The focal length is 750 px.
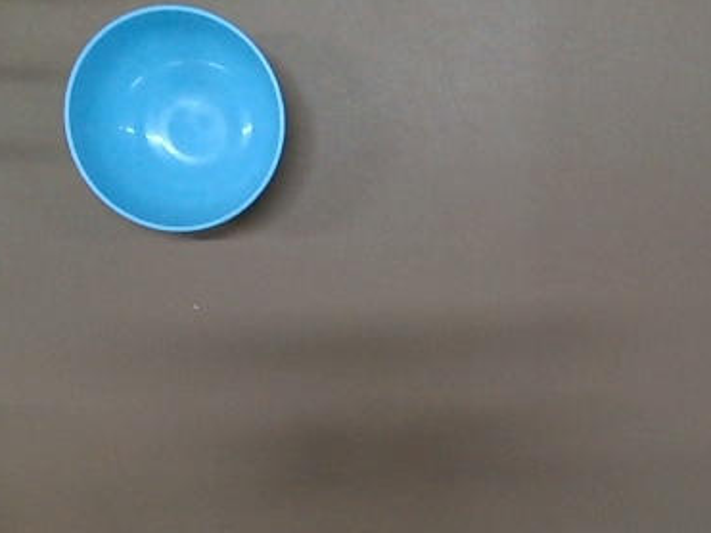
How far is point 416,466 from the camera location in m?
0.534

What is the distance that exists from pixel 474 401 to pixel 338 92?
0.235 metres

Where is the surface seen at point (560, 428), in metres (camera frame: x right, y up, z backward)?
(0.149, -0.117, -0.524)

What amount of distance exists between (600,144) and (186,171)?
0.915 feet

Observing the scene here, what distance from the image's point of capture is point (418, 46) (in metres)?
0.498

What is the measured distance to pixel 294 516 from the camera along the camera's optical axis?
0.544 metres

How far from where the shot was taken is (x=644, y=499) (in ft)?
1.728

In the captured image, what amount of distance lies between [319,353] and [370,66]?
20.0 centimetres

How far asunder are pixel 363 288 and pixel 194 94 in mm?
170

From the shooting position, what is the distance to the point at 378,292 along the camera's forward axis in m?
0.520

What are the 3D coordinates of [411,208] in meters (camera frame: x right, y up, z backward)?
(0.039, 0.040, -0.511)

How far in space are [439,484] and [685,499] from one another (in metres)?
0.182

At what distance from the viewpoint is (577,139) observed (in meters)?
0.498

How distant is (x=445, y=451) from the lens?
0.531 meters

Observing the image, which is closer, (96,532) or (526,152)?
(526,152)

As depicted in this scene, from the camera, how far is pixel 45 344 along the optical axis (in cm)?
53.9

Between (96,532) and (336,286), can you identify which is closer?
(336,286)

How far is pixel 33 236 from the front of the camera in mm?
530

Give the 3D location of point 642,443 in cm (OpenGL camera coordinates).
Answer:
(20.9, -12.9, -52.2)

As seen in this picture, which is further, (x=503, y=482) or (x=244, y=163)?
(x=503, y=482)

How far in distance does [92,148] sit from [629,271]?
14.34 inches
